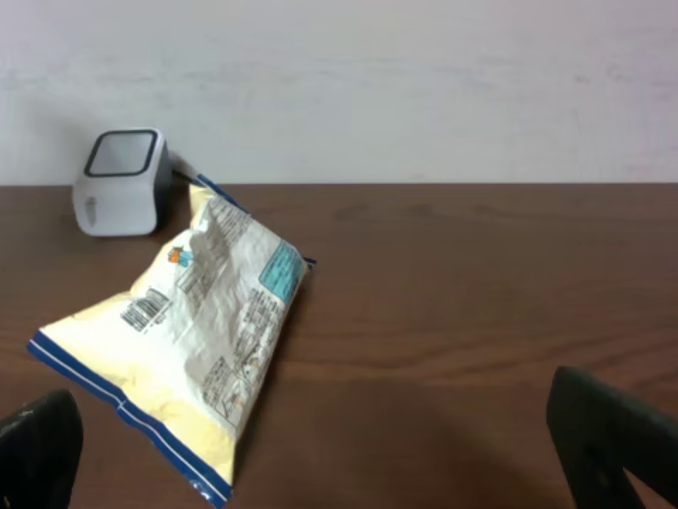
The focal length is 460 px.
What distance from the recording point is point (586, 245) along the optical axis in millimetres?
481

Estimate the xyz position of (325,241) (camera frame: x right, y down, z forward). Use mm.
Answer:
(-15, -14, 486)

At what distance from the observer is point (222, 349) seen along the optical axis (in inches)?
11.10

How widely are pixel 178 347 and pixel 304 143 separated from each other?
0.380m

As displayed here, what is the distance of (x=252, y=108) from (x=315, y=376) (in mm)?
367

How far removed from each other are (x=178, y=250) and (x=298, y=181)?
33.2 cm

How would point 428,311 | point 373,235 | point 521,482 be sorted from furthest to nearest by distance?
point 373,235 > point 428,311 > point 521,482

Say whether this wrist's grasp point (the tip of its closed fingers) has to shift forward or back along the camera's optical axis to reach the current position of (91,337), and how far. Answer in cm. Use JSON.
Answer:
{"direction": "forward", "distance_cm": 14.2}

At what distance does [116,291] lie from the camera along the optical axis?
0.403 metres

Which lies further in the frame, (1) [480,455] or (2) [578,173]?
(2) [578,173]

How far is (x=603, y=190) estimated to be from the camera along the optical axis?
23.54 inches

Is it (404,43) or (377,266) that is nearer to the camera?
(377,266)

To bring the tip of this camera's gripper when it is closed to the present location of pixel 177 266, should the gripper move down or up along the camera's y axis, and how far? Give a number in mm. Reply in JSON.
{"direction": "up", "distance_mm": 27}

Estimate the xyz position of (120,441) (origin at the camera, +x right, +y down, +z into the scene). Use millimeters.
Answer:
(-136, 117, 274)

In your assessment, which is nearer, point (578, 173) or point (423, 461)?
point (423, 461)

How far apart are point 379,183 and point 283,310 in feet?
1.030

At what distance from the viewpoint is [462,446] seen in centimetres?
27.9

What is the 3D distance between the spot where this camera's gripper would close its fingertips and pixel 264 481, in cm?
18.9

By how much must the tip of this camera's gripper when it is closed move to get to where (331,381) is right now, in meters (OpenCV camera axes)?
(0.002, 0.054, 0.226)

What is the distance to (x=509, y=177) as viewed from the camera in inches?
24.00

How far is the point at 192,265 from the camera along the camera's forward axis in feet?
0.984

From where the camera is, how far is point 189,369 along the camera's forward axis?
0.258 meters

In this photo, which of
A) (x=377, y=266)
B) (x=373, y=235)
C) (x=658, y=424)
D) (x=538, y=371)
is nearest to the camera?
(x=658, y=424)

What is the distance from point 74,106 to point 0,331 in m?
0.327

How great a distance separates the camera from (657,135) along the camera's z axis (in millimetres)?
582

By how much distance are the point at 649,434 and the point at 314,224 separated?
1.500 feet

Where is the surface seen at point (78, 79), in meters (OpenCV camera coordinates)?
(-0.322, -0.216, 0.537)
